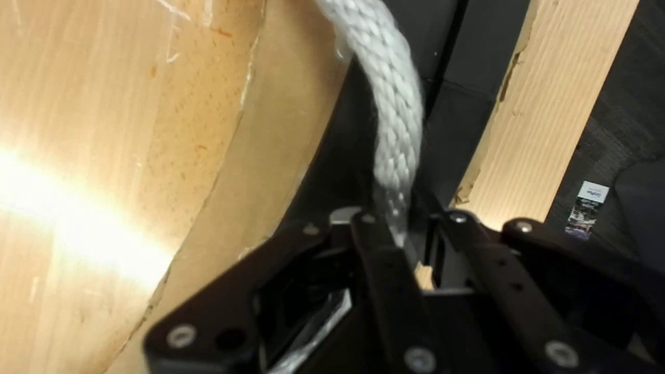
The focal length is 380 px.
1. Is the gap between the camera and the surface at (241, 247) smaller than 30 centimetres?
Yep.
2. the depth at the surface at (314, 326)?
17.1 centimetres.
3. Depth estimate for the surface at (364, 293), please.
9.4 centimetres.
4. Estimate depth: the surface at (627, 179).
112.0 centimetres.
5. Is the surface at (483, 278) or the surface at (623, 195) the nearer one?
The surface at (483, 278).
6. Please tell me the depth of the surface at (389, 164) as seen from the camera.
15.1 centimetres.
